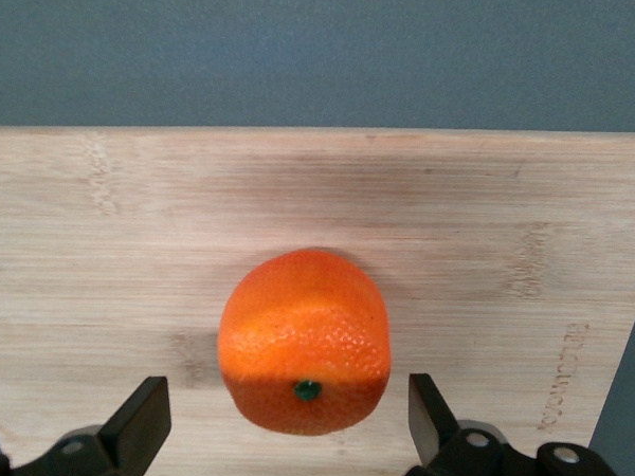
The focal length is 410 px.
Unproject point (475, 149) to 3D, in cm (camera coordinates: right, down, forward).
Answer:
(6.2, -3.5, 16.2)

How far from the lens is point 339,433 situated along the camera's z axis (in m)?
0.219

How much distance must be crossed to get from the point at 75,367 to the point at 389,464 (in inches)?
6.97

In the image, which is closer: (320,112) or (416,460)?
(320,112)

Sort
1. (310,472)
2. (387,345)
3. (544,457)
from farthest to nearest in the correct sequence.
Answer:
(310,472) > (387,345) > (544,457)

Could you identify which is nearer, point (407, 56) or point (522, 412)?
point (407, 56)

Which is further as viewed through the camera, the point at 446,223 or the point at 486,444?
the point at 446,223

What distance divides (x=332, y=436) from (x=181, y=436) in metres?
0.084

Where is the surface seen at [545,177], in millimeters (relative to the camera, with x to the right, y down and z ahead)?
(92, -25, 165)

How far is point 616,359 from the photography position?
0.197 metres

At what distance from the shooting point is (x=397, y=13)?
0.510 ft

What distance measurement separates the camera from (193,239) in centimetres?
17.8

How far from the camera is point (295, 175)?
0.167 meters

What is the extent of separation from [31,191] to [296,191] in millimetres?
112

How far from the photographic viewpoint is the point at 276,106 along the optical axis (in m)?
0.168

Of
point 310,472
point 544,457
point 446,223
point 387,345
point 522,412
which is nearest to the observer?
point 544,457

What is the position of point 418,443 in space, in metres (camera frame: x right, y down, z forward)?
(0.034, 0.069, 0.136)

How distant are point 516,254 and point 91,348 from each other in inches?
8.10

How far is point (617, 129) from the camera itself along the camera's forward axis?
0.169 meters

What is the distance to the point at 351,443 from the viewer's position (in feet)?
0.728

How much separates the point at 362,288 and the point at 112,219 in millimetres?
110

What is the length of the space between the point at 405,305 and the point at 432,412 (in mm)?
71

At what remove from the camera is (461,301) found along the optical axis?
0.186 meters
